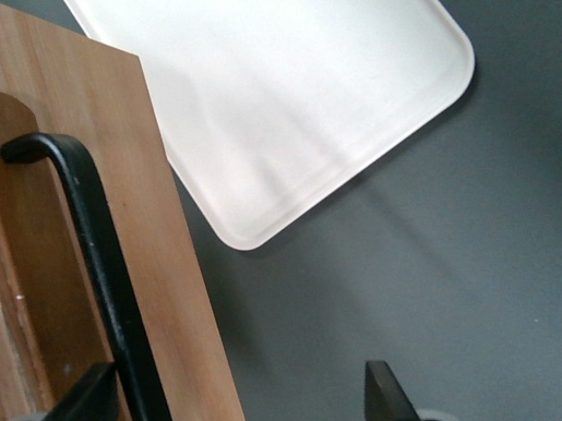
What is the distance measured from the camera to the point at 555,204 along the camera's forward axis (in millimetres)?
314

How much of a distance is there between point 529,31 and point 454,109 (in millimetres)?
70

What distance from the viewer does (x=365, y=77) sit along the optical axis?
0.351 metres

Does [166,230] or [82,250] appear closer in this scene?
[82,250]

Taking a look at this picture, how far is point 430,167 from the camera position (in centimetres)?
34.2

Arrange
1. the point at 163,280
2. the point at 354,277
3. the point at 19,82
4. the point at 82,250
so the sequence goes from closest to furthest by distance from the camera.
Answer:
the point at 82,250 < the point at 19,82 < the point at 163,280 < the point at 354,277

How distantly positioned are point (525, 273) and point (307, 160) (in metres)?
0.195

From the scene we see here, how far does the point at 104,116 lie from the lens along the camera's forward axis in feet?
0.677

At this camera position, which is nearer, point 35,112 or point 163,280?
point 35,112

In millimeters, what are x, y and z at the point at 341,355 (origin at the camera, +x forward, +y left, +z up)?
(390, -56, -135)

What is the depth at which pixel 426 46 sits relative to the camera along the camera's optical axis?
0.332 m

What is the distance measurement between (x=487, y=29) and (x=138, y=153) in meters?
0.267

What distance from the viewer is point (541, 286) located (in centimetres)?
32.3

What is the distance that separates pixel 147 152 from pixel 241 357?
27.4cm

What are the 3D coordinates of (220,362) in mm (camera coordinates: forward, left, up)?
(238, 35, -88)

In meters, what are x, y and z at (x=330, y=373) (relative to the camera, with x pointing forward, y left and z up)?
(0.396, -0.047, -0.155)

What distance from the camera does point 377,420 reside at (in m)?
0.120

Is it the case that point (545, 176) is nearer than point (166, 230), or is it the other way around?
point (166, 230)

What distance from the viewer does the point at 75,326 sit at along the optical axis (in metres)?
0.150

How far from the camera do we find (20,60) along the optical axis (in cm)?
16.8

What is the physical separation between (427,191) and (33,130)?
28.4 cm

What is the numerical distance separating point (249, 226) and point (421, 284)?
164mm

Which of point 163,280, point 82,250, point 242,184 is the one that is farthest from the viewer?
point 242,184
